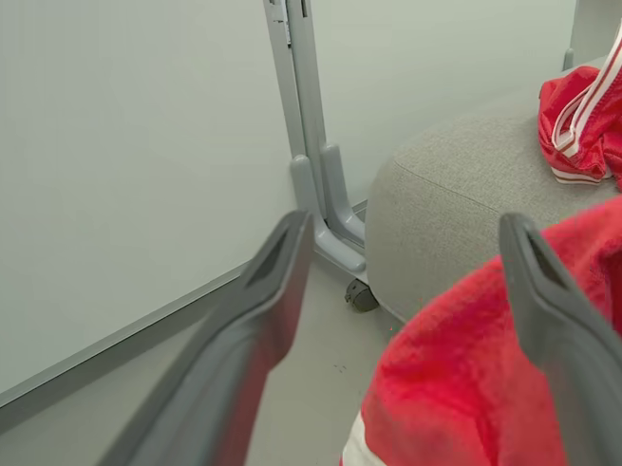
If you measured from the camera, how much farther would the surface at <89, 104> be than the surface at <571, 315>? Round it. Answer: Approximately 55 cm.
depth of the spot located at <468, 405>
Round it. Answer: Approximately 15 cm.
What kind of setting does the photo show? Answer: It shows an indoor space with a plain grey floor and pale upright panels.
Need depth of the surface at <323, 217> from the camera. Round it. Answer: Approximately 92 cm.
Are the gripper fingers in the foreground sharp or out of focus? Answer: Out of focus.
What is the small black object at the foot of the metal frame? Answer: A caster wheel.
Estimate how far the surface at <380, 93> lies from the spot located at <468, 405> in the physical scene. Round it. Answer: Approximately 81 cm.
